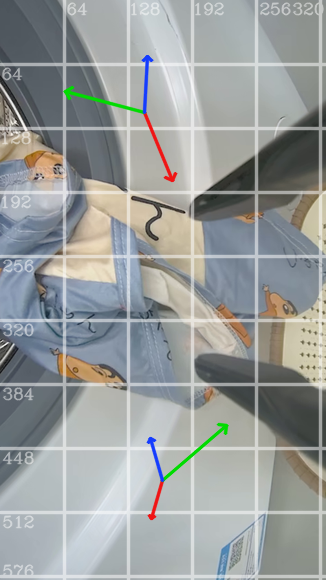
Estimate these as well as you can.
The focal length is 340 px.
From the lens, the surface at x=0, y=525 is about one hundred sixty-four millimetres away.
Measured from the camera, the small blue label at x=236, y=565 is three hundred forty millimetres away.
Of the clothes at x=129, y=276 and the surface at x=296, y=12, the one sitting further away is the surface at x=296, y=12.
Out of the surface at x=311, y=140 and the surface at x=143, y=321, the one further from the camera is the surface at x=143, y=321.
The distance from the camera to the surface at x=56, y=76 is one hundred eighty-eight millimetres.
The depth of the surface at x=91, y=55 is one hundred ninety-nine millimetres.
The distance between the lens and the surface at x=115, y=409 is two hundred twenty-five millimetres.
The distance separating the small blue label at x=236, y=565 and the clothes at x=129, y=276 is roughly three hundred thirty-nine millimetres.
